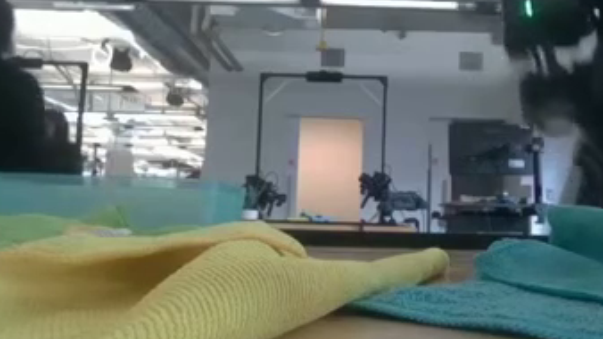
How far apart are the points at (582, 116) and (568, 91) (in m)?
0.05
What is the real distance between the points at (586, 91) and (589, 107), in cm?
1.5
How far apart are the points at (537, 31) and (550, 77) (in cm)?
7.4
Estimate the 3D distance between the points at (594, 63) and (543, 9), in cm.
6.9
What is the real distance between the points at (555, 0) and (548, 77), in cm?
8.7
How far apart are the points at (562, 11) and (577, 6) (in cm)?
1.2
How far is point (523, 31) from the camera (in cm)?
50.1
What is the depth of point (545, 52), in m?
0.45
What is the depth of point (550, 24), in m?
0.49
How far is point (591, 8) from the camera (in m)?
0.52
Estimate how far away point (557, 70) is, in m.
0.44
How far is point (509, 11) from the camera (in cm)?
50.1
